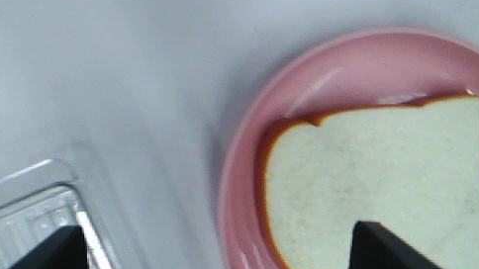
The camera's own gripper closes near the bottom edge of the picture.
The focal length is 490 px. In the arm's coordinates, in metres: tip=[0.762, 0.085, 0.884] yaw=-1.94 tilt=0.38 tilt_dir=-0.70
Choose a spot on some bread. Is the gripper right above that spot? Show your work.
Bread: at (402, 166)
Spot straight below the gripper: (174, 181)
Gap right in the image: about 0.123 m
Gap up in the image: about 0.012 m
Image right, in the arm's axes = (cos(yaw), sin(yaw)) = (cos(-1.94), sin(-1.94)) = (-0.361, -0.933)
Image up, in the arm's axes = (-sin(yaw), cos(yaw)) = (0.933, -0.361)
Move = gap right * image right + gap up * image up = 0.123 * (-0.361, -0.933) + 0.012 * (0.933, -0.361) = (-0.033, -0.119) m
New position = tip + move = (0.762, 0.085) + (-0.033, -0.119) = (0.729, -0.034) m
Distance to move = sqrt((-0.033)^2 + (-0.119)^2) = 0.123 m
Lined up (within 0.02 m)? 0.123 >= 0.02, so no
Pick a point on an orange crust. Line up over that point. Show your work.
Orange crust: at (314, 119)
Spot straight below the gripper: (174, 181)
Gap right in the image: about 0.075 m
Gap up in the image: about 0.037 m
Image right, in the arm's axes = (cos(yaw), sin(yaw)) = (cos(-1.94), sin(-1.94)) = (-0.361, -0.933)
Image up, in the arm's axes = (-sin(yaw), cos(yaw)) = (0.933, -0.361)
Move = gap right * image right + gap up * image up = 0.075 * (-0.361, -0.933) + 0.037 * (0.933, -0.361) = (0.007, -0.083) m
New position = tip + move = (0.762, 0.085) + (0.007, -0.083) = (0.769, 0.002) m
Distance to move = sqrt(0.007^2 + (-0.083)^2) = 0.083 m
Lined up already (within 0.02 m)? 0.083 >= 0.02, so no
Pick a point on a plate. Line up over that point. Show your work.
Plate: at (393, 64)
Spot straight below the gripper: (174, 181)
Gap right in the image: about 0.123 m
Gap up in the image: about 0.070 m
Image right, in the arm's axes = (cos(yaw), sin(yaw)) = (cos(-1.94), sin(-1.94)) = (-0.361, -0.933)
Image up, in the arm's axes = (-sin(yaw), cos(yaw)) = (0.933, -0.361)
Move = gap right * image right + gap up * image up = 0.123 * (-0.361, -0.933) + 0.070 * (0.933, -0.361) = (0.021, -0.140) m
New position = tip + move = (0.762, 0.085) + (0.021, -0.140) = (0.783, -0.055) m
Distance to move = sqrt(0.021^2 + (-0.140)^2) = 0.142 m
Lined up already (within 0.02 m)? 0.142 >= 0.02, so no
